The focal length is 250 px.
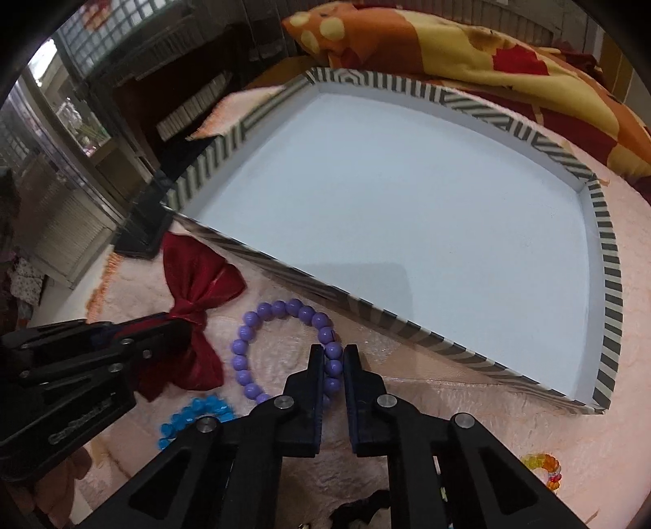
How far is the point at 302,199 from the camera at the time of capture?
0.17 metres

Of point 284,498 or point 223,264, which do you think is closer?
point 284,498

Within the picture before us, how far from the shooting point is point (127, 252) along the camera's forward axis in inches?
7.12

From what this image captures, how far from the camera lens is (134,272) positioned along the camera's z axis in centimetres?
17.5

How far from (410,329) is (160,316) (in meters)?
0.15

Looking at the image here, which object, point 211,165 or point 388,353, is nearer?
point 388,353

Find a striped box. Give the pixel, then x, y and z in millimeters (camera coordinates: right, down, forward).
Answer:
(480, 356), at (64, 29, 88)

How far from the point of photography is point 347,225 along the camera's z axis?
16.1 cm

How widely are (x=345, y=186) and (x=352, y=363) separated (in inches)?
5.10

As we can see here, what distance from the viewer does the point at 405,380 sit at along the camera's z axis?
122 mm

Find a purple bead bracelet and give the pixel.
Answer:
(281, 350)

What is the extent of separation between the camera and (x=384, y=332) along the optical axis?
0.13 m

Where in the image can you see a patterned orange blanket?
(468, 45)

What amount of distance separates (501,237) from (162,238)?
27.0 cm

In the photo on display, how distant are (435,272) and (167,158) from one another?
1.018ft

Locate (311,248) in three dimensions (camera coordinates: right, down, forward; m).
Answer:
(-0.011, -0.025, 0.157)

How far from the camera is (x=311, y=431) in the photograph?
6.6cm

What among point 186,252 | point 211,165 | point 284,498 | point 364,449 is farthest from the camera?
point 211,165

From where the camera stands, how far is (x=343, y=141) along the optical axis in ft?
0.65

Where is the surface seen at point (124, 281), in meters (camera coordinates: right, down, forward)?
(-0.186, -0.006, 0.173)
